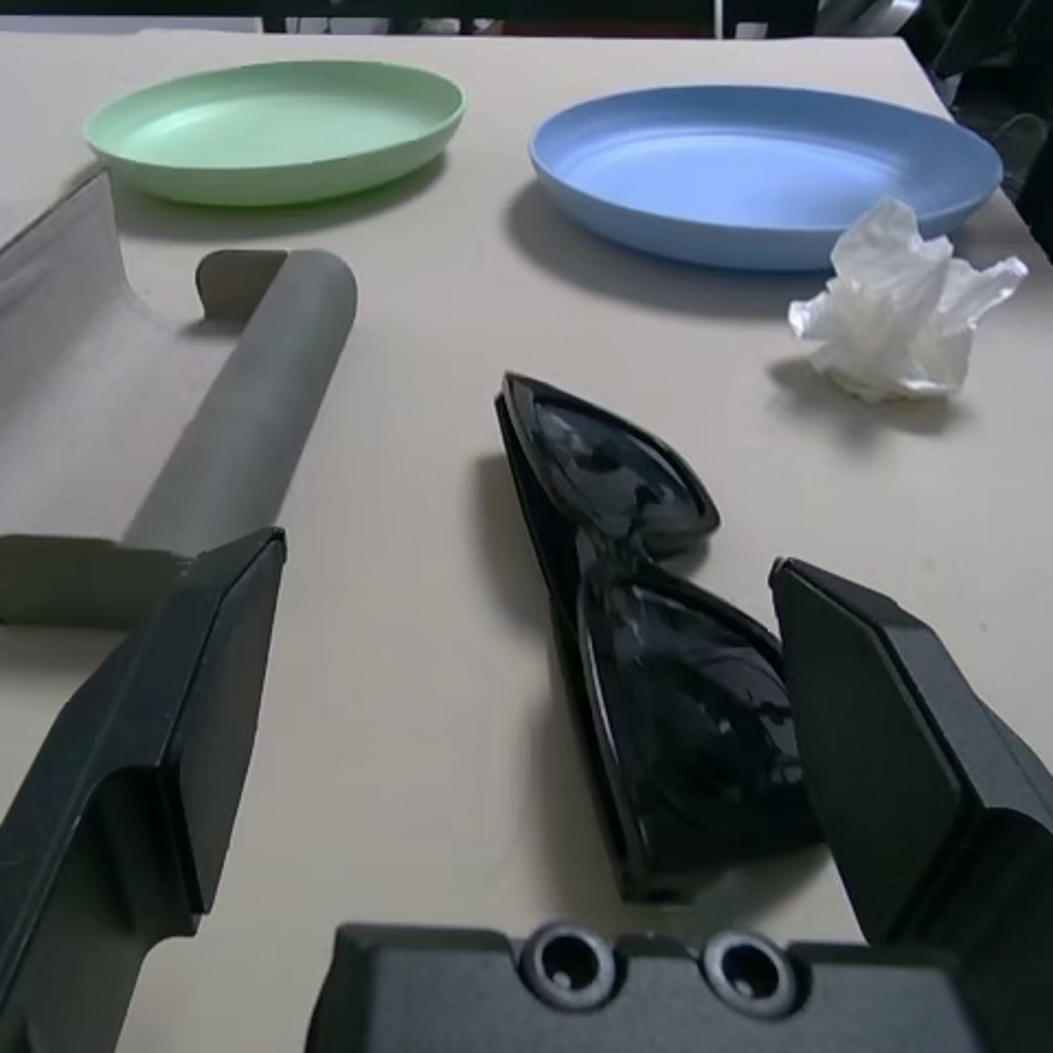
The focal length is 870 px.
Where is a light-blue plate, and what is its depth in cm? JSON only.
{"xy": [718, 176], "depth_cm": 38.8}
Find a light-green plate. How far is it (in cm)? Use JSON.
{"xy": [273, 132], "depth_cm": 44.8}
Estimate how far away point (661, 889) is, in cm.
13.4
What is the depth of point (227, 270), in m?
0.29
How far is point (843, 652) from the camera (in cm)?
10.3
